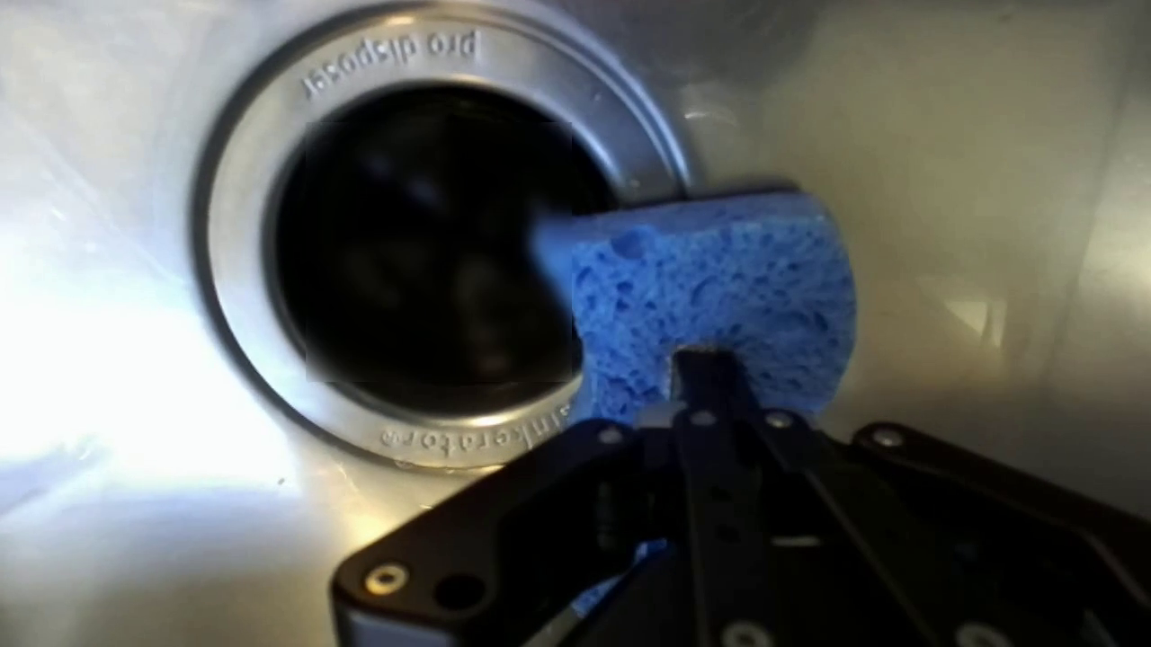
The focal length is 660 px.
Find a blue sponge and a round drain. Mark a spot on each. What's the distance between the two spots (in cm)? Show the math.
Blue sponge: at (719, 288), depth ~ 15.3 cm
Round drain: at (240, 261), depth ~ 15.7 cm
Difference across the image ~ 11.3 cm
Depth difference = 15.7 - 15.3 = 0.4 cm
Distance = sqrt(difference across the image**2 + depth difference**2) = sqrt(11.3**2 + 0.4**2) = 11.3 cm
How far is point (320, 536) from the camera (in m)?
0.186
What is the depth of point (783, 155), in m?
0.158
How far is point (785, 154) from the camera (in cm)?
15.8
